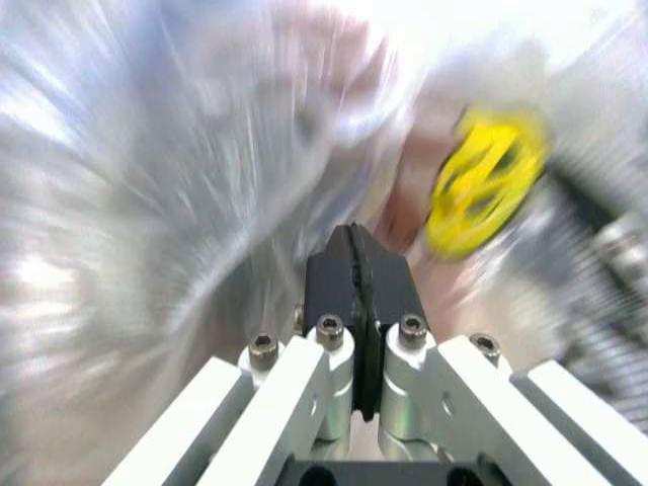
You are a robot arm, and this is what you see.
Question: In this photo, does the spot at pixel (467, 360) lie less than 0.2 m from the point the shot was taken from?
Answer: Yep.

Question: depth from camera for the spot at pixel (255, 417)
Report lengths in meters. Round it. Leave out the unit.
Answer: 0.06

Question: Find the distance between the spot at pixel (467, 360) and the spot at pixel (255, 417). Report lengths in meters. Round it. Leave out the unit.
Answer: 0.05

